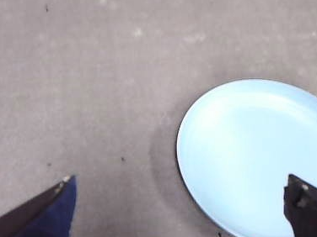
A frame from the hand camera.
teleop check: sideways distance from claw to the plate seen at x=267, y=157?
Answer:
Right: 3.7 inches
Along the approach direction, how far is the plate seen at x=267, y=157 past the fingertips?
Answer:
9.9 inches
